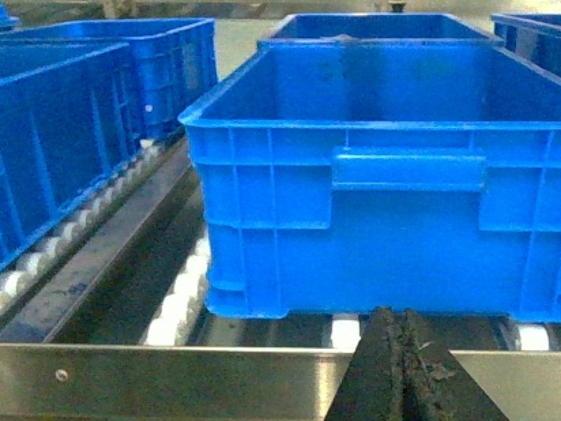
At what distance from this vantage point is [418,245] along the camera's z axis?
1.312ft

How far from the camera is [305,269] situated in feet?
1.382

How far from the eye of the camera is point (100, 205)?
0.714 metres

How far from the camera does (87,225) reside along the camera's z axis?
0.673 metres

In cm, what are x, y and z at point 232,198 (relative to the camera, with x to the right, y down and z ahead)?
(-3.4, -0.9, 40.3)

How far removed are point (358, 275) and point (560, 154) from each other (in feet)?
0.556

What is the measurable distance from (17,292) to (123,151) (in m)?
0.312

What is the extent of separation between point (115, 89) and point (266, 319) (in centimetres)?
48.1

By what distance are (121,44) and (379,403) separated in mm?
830

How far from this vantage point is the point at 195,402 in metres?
0.406

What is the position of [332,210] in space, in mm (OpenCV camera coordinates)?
(38, 0, 393)

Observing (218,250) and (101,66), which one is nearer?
(218,250)

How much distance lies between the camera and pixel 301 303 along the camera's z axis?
17.18 inches

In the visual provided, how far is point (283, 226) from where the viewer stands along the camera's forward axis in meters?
0.402

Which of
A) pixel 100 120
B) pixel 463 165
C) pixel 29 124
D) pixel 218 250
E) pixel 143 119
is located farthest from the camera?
pixel 143 119

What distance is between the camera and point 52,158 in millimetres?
626

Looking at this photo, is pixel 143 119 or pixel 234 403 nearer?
pixel 234 403

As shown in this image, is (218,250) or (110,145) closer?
(218,250)

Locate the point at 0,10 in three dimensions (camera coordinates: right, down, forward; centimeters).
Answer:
(-58.6, -42.2, 122.1)

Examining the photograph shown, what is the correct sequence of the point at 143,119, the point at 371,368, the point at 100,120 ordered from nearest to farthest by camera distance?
the point at 371,368 < the point at 100,120 < the point at 143,119

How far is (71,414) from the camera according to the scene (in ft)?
1.399

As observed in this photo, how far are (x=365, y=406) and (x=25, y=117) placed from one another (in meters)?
0.576

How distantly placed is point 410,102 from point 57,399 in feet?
1.910
